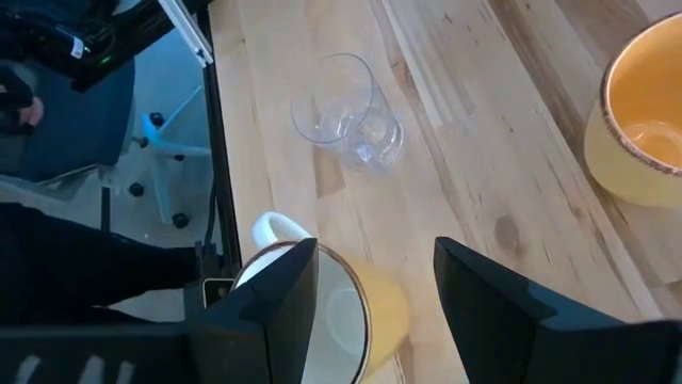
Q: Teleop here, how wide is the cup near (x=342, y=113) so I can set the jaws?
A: 8.4 cm.
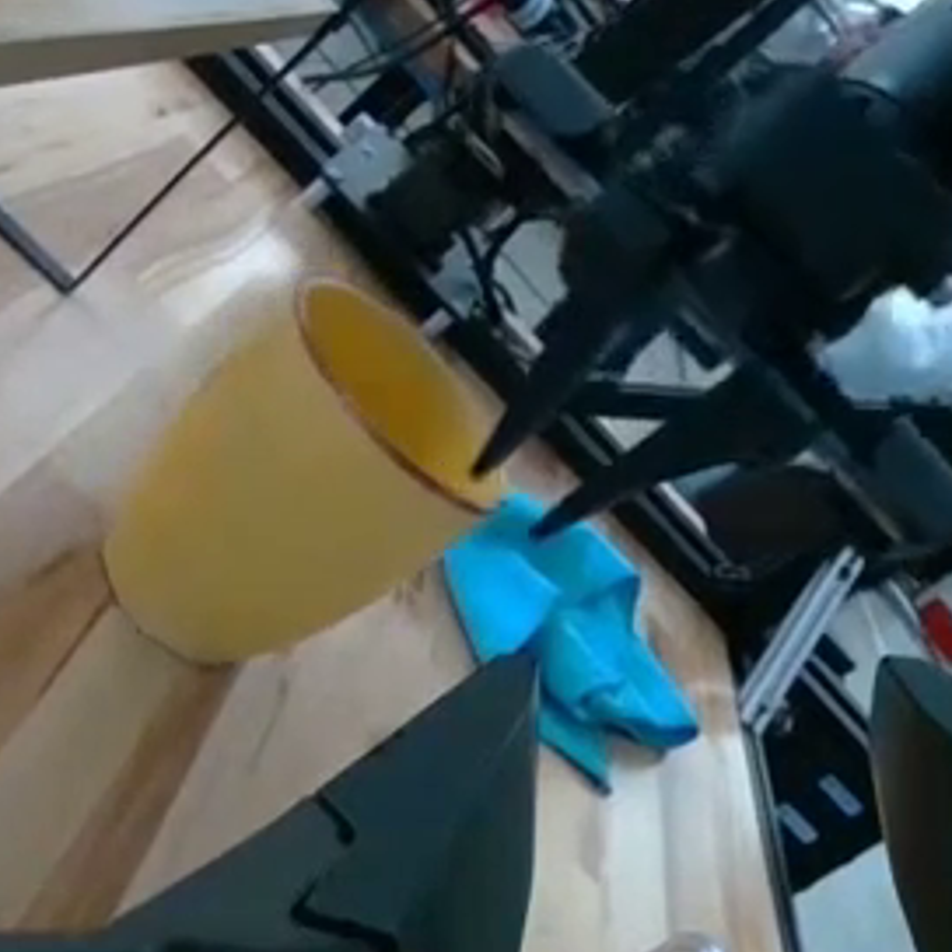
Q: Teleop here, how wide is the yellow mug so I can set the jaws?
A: 7.2 cm.
